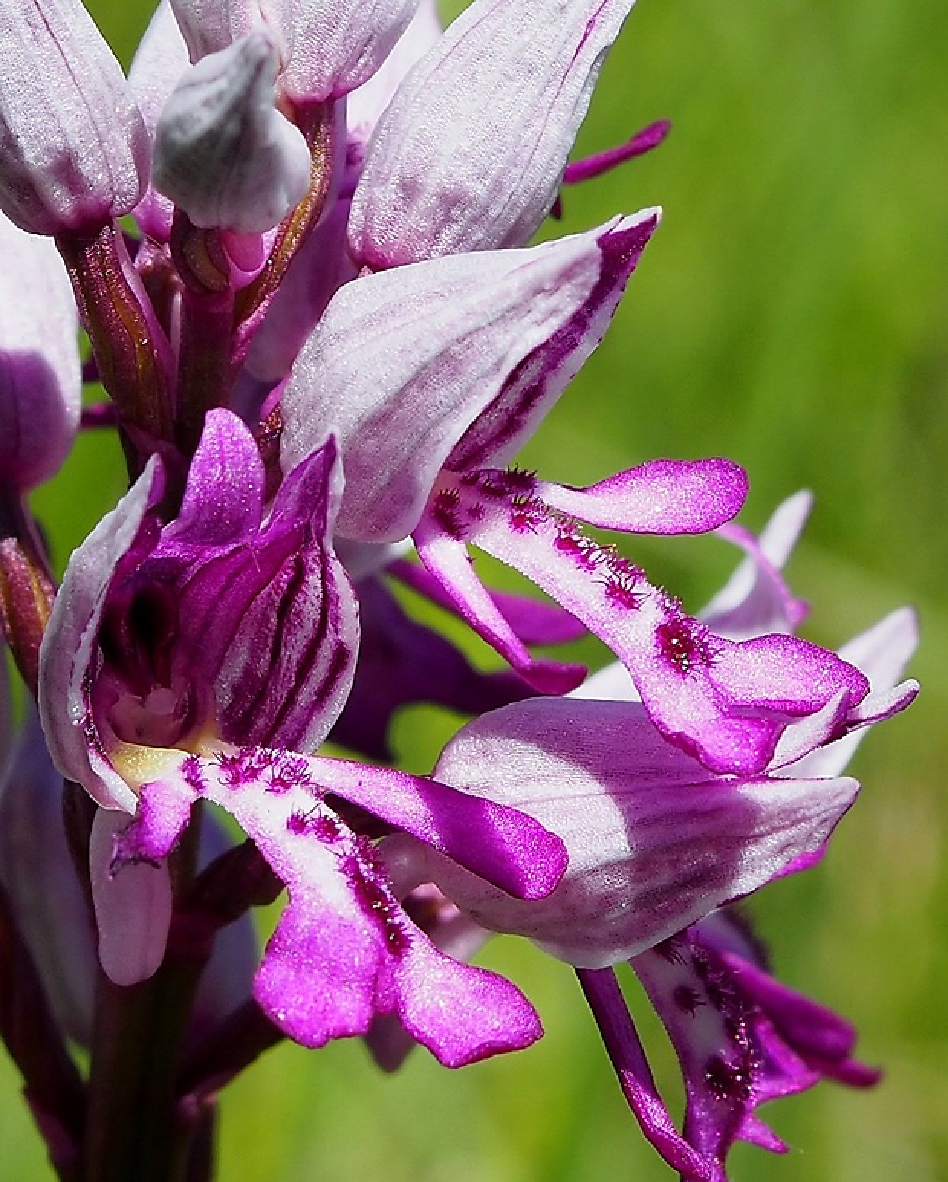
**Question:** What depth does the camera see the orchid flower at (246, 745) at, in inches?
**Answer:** 3.2 inches

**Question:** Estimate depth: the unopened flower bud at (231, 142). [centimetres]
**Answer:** 7.6 centimetres

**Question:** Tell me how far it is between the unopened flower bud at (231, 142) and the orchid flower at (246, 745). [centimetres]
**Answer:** 1.6 centimetres

